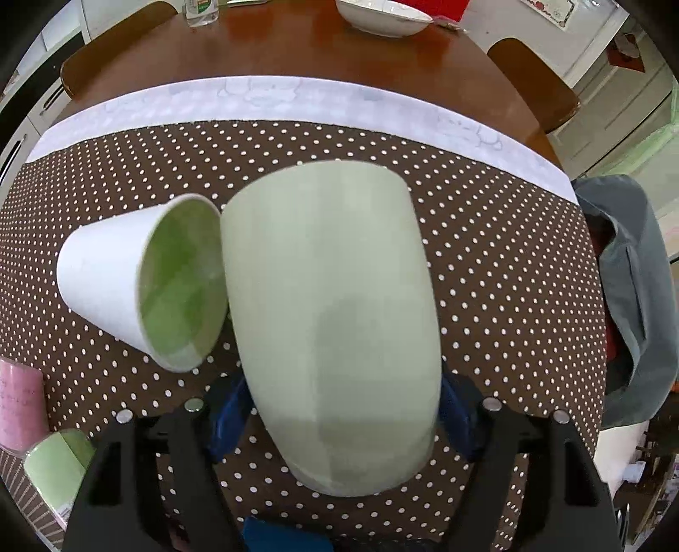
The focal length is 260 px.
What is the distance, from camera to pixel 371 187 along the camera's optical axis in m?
0.08

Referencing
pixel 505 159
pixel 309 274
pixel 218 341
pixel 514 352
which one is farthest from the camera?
pixel 505 159

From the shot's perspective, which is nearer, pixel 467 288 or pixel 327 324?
pixel 327 324

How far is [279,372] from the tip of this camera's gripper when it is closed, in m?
0.06

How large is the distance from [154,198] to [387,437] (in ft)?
0.62

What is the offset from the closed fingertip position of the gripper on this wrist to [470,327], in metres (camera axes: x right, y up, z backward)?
(0.079, 0.008, -0.014)

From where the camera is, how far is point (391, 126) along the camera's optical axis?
0.18 metres

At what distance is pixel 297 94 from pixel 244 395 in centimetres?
22.7

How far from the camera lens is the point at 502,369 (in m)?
0.14

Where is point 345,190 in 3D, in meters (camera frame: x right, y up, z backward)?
(0.001, 0.028, -0.073)

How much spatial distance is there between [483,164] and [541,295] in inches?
4.85

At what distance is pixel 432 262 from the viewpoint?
15.2 cm

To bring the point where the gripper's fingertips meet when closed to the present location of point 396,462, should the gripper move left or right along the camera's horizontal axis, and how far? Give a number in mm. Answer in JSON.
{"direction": "right", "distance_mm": 20}

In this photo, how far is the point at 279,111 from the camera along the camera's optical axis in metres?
0.17

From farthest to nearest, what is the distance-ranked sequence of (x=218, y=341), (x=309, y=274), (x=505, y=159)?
(x=505, y=159), (x=218, y=341), (x=309, y=274)

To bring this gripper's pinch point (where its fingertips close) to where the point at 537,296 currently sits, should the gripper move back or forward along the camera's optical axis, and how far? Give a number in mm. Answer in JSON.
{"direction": "forward", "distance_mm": 30}

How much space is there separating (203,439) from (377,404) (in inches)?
2.15

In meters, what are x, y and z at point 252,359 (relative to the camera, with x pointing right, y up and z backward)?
(-0.029, -0.025, -0.079)

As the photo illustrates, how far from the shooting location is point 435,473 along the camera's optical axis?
117 mm

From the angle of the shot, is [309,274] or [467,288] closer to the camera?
[309,274]

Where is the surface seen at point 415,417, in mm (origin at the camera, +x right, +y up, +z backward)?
(25, -44, -76)

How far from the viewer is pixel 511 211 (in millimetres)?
179

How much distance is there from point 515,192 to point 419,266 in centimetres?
18.5

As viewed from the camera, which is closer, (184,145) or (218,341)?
(218,341)

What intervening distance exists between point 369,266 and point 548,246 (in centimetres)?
20.8

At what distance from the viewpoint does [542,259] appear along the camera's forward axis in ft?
0.56

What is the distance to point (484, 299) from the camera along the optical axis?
15.1 cm
